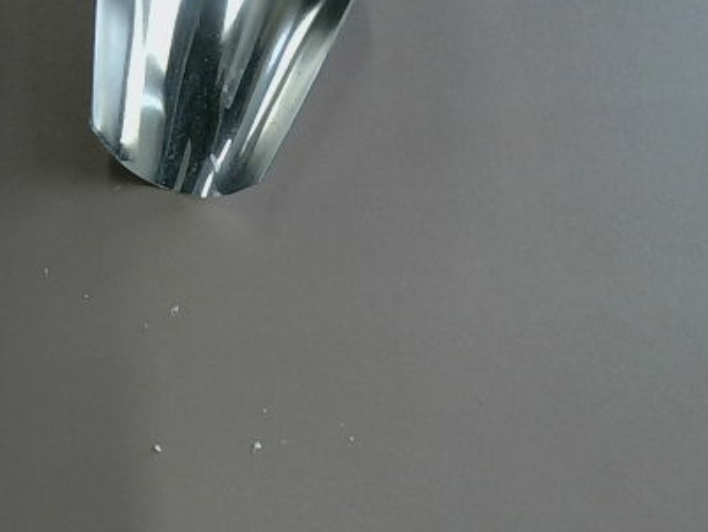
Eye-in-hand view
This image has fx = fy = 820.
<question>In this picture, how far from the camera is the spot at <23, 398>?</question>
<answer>315 millimetres</answer>
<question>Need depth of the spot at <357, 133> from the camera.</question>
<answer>330 millimetres</answer>
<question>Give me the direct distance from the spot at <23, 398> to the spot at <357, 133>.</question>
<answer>170 millimetres</answer>
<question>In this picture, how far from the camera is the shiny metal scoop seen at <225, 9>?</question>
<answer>302 millimetres</answer>
